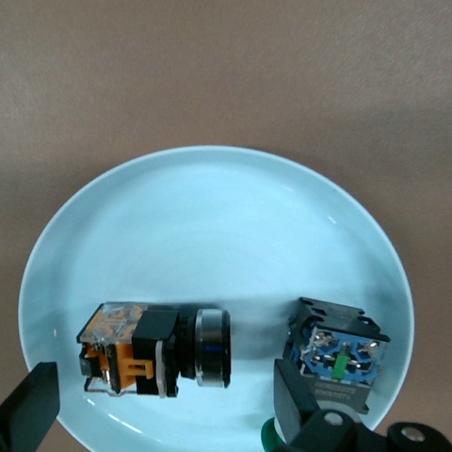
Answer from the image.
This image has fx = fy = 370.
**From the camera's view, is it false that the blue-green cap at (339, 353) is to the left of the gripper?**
Yes.

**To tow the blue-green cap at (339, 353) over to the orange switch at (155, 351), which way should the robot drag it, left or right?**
Left.

